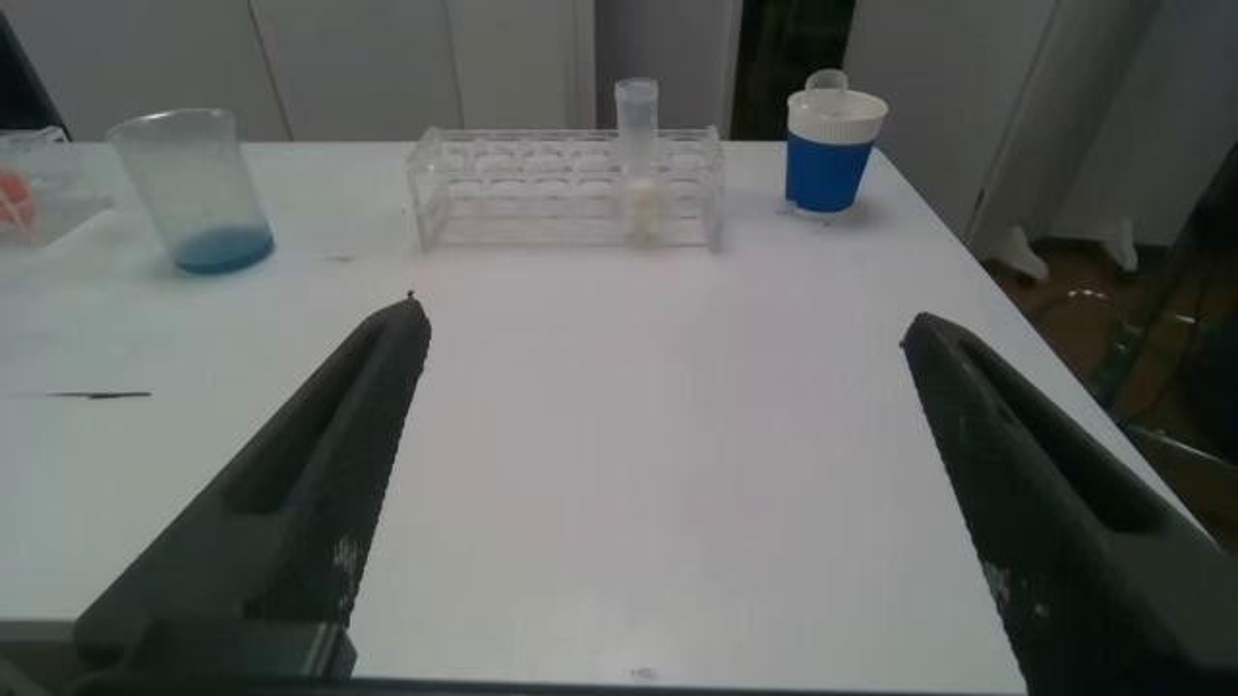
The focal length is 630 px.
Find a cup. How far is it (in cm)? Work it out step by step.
Location: (836, 115)
Opposite edges: (788, 129), (868, 158)
Size in pixels = sqrt((868 - 788)^2 + (158 - 129)^2) = 85 px
True size: about 6.8 cm
Distance from the camera = focal length * true size / size in pixels = 630 * 6.8 / 85 = 50.4 cm
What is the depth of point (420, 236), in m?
0.495
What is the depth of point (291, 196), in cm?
58.8
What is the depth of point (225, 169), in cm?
44.6
